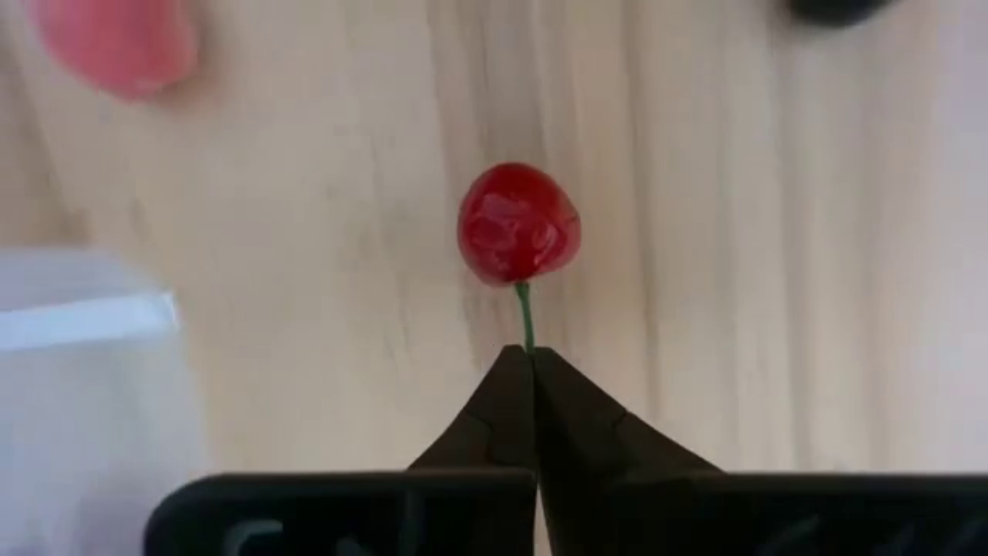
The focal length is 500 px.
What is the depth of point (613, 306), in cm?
13.9
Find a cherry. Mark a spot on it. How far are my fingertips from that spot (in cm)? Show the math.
Where the fingertips would meet: at (541, 367), depth ≈ 10.9 cm
Cherry: at (521, 226), depth ≈ 11.6 cm
Forward = object depth - fingertip depth = 11.6 - 10.9 = 0.7 cm
Right of the fingertips ≈ -0.4 cm
Down from the fingertips ≈ -3.1 cm
Distance = √(forward² + right² + down²) = √(0.7² + (-0.4)² + (-3.1)²) = 3.2 cm
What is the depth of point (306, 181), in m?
0.14
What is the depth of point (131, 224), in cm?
14.4
